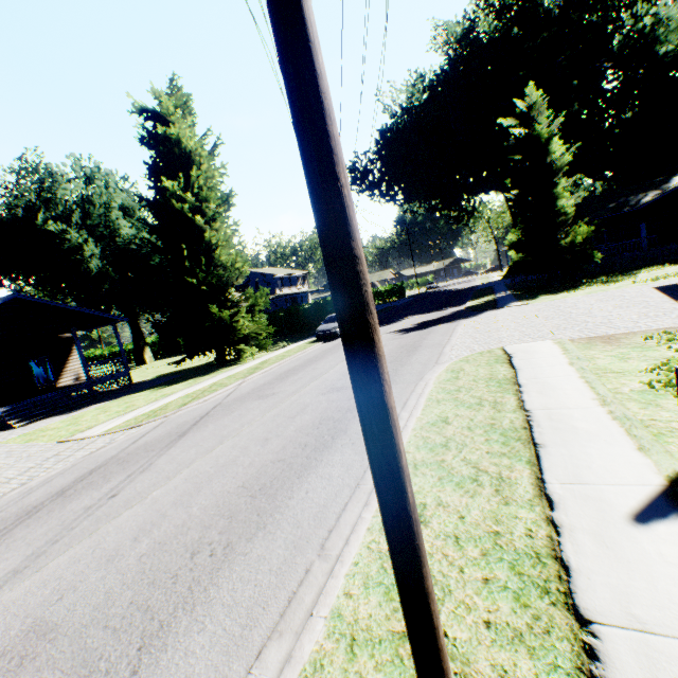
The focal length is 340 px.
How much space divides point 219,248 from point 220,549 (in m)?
19.4

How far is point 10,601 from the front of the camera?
4.28 metres

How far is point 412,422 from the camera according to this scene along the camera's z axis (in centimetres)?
671

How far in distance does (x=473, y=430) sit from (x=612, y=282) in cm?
2132

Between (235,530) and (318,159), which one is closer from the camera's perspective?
(318,159)

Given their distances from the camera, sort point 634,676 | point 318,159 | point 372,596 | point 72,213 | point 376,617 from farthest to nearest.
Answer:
point 72,213 → point 372,596 → point 376,617 → point 634,676 → point 318,159

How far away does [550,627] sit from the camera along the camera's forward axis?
2.52m

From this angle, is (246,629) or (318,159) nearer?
(318,159)

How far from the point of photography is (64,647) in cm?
342

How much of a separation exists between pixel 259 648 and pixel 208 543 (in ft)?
6.18

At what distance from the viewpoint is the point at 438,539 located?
11.8 ft

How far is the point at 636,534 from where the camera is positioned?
3141mm

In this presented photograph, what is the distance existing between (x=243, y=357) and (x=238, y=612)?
1981 cm

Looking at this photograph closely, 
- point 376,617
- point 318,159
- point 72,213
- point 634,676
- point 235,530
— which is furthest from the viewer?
point 72,213

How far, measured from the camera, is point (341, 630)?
2850mm

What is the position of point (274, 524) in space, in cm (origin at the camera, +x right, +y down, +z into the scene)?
(-88, 255, 464)

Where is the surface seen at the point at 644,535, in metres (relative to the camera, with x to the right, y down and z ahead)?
(2.81, 1.80, 3.11)

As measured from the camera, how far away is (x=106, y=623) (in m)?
3.61

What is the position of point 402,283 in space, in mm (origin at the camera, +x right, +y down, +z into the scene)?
(11400, -10059, 61312)

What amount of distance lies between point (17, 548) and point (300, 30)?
7.99 metres

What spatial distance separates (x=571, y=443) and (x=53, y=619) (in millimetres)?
6801

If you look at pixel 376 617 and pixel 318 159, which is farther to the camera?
pixel 376 617

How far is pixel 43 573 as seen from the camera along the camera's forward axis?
15.4 ft
